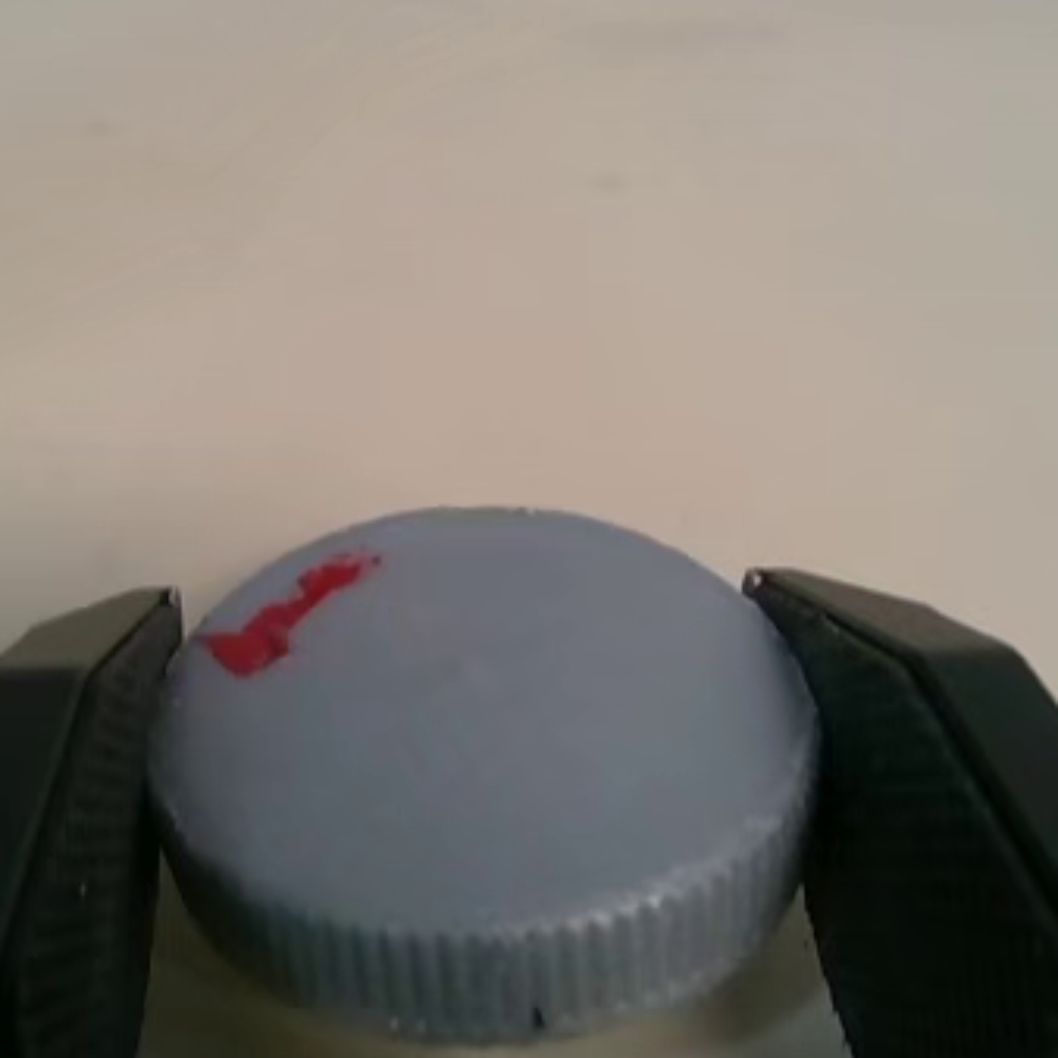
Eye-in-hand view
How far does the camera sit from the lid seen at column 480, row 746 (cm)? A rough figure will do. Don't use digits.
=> Eight centimetres.
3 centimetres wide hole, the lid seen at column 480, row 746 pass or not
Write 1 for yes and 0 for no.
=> 0
